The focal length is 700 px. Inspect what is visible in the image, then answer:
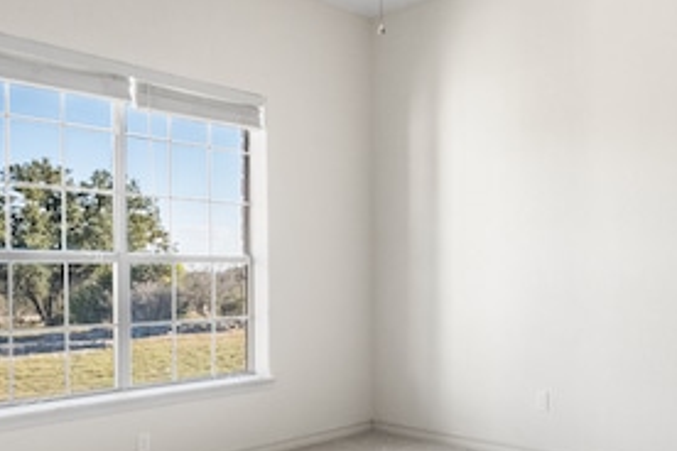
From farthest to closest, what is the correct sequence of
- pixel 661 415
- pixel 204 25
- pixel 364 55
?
pixel 364 55 → pixel 204 25 → pixel 661 415

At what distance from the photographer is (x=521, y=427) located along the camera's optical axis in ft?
13.4

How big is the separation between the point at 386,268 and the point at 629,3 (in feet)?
7.37

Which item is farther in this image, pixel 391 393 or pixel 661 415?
pixel 391 393

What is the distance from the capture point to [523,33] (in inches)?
167

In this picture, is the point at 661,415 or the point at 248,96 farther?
the point at 248,96

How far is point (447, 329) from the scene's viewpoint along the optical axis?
4.53 m

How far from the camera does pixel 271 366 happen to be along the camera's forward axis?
4.35 metres

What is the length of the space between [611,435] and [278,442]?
6.56 feet

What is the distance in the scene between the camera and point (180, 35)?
13.3ft

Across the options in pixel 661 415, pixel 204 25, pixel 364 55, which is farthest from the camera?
pixel 364 55

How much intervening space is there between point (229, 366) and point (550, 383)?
1.95 m

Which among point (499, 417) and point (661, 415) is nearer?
point (661, 415)

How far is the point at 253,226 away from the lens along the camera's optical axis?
451cm

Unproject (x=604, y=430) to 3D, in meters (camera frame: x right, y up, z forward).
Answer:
(1.48, -1.14, 3.72)

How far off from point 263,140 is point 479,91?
1.39m

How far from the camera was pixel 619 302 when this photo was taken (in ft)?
12.2

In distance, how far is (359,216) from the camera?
496 centimetres

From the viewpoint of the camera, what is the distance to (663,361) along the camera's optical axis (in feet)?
11.6

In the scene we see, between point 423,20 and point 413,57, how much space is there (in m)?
0.24

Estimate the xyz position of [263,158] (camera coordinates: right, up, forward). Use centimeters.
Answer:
(-45, 40, 445)

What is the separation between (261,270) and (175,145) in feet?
2.98

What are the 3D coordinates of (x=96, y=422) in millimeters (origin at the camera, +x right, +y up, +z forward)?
(-1201, -1003, 3556)
